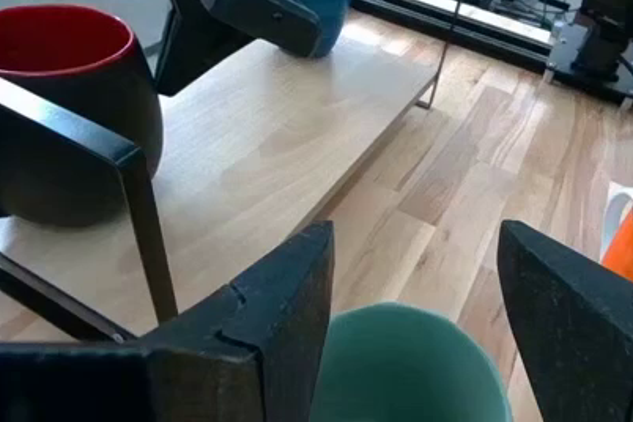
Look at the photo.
Suppose the gripper picks items starting from the bottom of the frame and working up. Which of the dark mug at pixel (63, 49) or the teal green ceramic mug at pixel (410, 381) does it pick second? -> the dark mug
Suppose the picture is reflected across a vertical line. Would the dark mug at pixel (63, 49) then sit to the right or left of the teal green ceramic mug at pixel (410, 381)? -> right
Tap the dark mug at pixel (63, 49) on its right side, camera view. Does the dark mug at pixel (63, 49) end up closer or farther, relative to the teal green ceramic mug at pixel (410, 381)? -> farther
